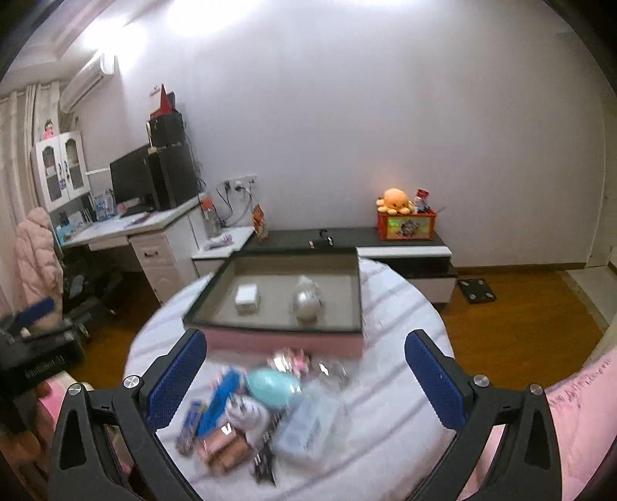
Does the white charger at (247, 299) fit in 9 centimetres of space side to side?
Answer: Yep.
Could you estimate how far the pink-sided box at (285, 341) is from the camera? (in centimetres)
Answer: 31.6 centimetres.
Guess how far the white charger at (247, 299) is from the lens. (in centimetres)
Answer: 42.0 centimetres.
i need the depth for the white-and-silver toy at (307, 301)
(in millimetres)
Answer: 367 millimetres.
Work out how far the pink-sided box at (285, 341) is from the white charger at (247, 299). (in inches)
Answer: 5.4 inches.
